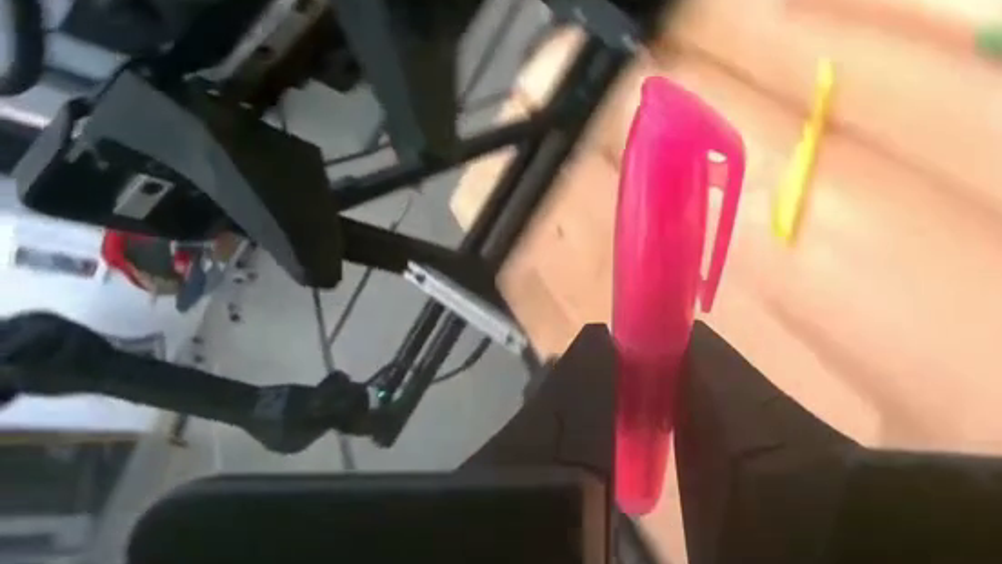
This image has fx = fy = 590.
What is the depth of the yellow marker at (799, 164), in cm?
44.9
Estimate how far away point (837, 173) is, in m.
0.42
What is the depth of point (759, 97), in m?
0.48
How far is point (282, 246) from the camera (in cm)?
13.9
